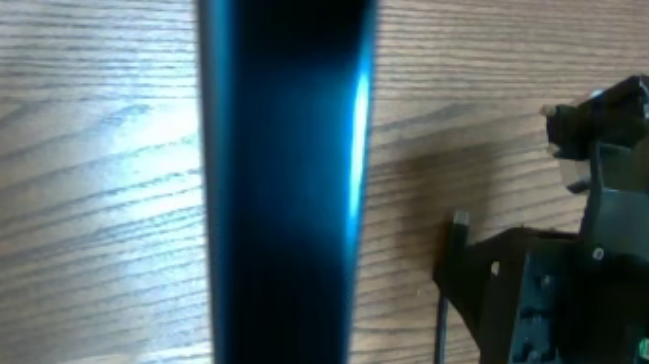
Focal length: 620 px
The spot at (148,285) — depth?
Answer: around 29.1 centimeters
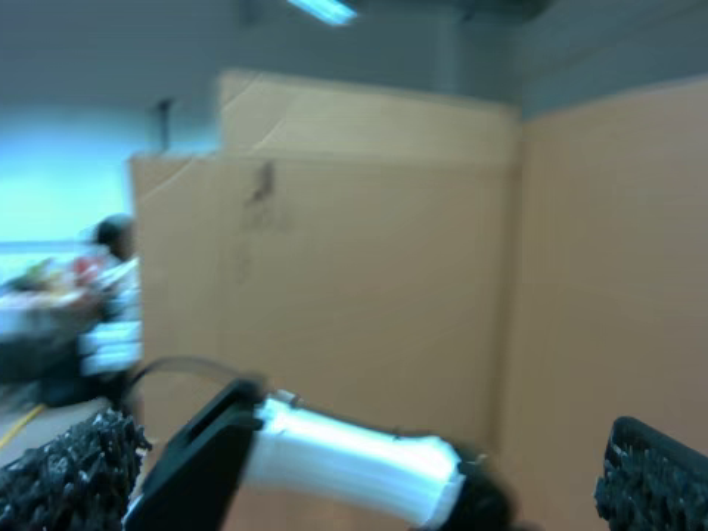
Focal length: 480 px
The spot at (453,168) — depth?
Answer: around 110.4 centimeters
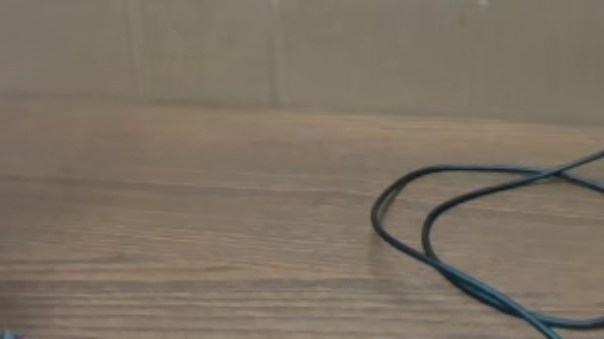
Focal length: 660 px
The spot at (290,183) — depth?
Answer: around 52.2 centimeters
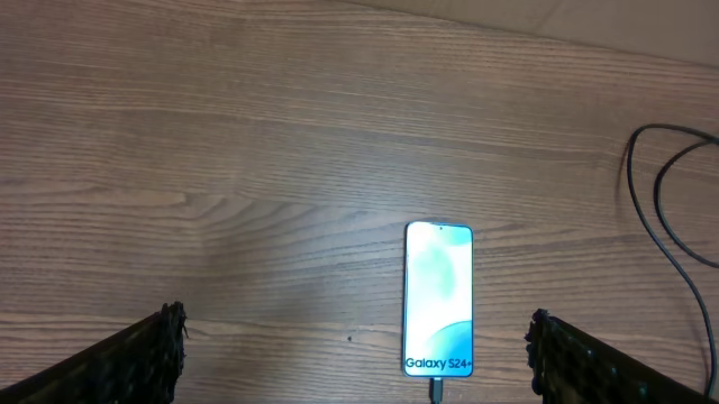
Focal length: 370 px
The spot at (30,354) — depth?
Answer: around 31.9 centimeters
